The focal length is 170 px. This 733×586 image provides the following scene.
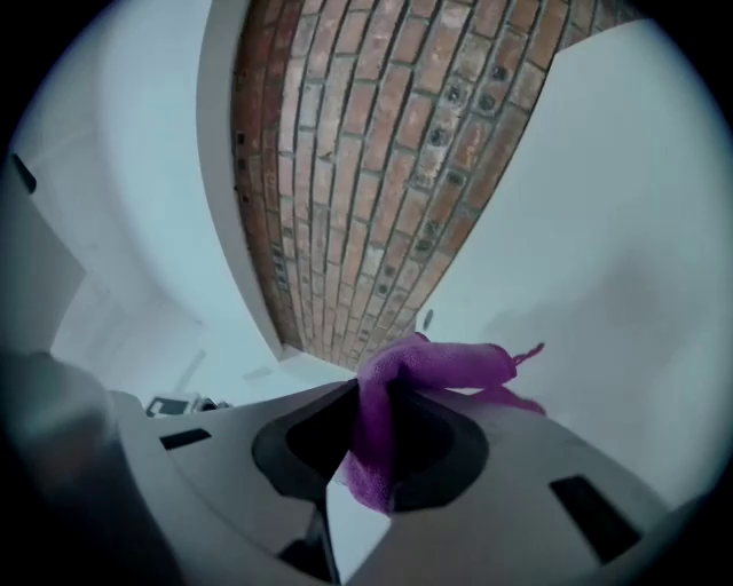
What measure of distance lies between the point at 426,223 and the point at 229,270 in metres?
0.650

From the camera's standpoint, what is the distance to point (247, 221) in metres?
0.521

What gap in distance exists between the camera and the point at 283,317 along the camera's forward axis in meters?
0.930

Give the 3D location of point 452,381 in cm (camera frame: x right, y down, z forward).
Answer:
(5.1, 5.3, 9.5)

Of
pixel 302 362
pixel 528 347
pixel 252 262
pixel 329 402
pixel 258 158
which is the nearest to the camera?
pixel 329 402

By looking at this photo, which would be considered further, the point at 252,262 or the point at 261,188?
the point at 252,262

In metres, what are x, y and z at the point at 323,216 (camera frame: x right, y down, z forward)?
(-0.134, -0.223, 0.451)

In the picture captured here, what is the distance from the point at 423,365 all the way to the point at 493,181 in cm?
40.6

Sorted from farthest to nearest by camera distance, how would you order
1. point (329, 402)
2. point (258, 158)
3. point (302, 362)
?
1. point (302, 362)
2. point (258, 158)
3. point (329, 402)

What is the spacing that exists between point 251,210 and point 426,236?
0.572 meters

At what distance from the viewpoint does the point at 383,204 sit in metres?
0.387

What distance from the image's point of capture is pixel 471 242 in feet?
1.166

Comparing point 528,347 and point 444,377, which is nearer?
point 444,377

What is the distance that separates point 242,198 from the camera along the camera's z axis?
457 mm

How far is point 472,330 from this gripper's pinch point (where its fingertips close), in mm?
237

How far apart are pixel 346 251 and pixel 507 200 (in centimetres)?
42.4

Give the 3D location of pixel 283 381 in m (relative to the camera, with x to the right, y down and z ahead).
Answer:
(-0.635, 0.619, 1.093)

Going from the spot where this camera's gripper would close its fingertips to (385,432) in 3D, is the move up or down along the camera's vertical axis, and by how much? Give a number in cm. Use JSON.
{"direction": "down", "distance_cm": 3.2}

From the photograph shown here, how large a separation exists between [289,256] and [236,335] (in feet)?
2.889

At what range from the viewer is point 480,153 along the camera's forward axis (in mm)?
252

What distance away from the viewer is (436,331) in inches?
15.77

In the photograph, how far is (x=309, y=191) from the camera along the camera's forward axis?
0.406 m

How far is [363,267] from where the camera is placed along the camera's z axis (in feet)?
1.760

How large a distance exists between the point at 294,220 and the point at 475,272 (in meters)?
0.510

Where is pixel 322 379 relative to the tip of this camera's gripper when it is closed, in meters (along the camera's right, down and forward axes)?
(-0.344, 0.545, 1.035)

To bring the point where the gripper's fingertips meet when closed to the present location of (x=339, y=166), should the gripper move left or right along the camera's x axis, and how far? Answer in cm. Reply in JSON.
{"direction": "left", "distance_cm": 6.8}

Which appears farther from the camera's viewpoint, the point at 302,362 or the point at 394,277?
the point at 302,362
